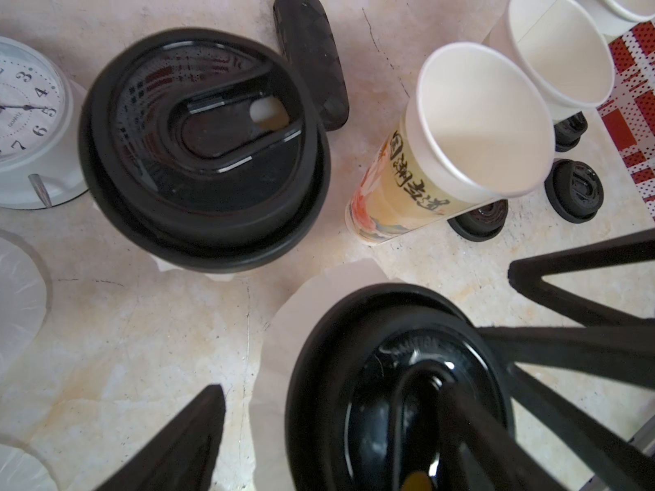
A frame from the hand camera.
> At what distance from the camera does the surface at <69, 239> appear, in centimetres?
That's 23.4 centimetres.
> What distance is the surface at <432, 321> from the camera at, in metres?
I'd say 0.095 metres.
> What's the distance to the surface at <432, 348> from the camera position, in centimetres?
It's roughly 9.4 centimetres from the lens.
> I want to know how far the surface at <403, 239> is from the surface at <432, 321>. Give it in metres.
The distance is about 0.225 metres.
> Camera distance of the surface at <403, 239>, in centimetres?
The camera is 31.3 centimetres from the surface at <403, 239>.
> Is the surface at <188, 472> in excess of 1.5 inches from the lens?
Yes
